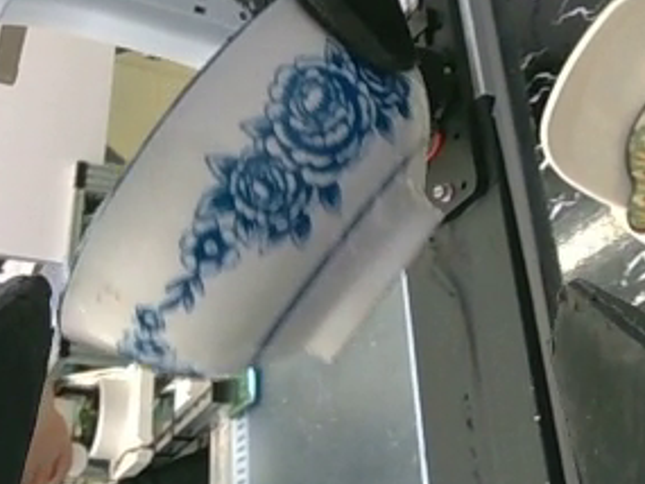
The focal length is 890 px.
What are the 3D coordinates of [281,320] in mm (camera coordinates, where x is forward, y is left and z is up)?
(200, 9, -17)

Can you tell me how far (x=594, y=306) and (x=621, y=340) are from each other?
0.012 m

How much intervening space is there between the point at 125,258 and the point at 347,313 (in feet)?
0.179

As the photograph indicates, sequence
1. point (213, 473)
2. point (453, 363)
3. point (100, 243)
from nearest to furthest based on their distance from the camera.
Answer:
point (100, 243) < point (453, 363) < point (213, 473)

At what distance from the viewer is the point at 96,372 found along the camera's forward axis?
1.281m

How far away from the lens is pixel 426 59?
64.3 cm

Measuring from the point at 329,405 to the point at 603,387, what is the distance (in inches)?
25.93

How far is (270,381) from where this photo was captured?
2.956ft

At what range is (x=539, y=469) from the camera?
1.675 ft

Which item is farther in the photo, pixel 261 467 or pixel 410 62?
pixel 261 467

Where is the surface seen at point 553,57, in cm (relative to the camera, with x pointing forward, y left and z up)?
(55.3, -14.5, 11.6)

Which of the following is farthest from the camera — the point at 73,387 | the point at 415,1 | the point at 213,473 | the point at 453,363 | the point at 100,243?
the point at 73,387

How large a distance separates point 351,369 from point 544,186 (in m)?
0.264

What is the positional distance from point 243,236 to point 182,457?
3.352 ft

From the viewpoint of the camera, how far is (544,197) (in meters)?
0.543

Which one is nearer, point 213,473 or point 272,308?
point 272,308

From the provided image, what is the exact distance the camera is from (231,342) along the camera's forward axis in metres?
0.199

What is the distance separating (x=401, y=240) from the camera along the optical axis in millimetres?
207

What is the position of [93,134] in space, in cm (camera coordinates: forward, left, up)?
(262.4, 68.4, 32.2)

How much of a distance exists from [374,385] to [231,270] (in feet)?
1.726

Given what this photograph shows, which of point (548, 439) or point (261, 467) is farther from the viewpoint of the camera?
point (261, 467)

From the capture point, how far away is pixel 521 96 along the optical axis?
1.899ft

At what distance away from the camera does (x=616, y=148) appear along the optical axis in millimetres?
404
